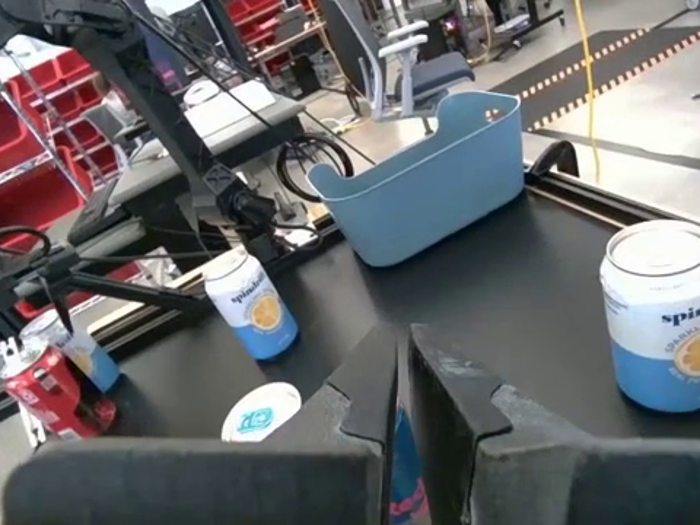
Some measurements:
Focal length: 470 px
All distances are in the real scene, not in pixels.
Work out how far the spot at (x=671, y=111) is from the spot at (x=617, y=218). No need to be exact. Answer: about 2.40 meters
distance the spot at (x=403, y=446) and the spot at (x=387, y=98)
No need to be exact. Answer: about 2.64 meters
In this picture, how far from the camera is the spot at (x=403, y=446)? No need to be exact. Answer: about 0.25 meters
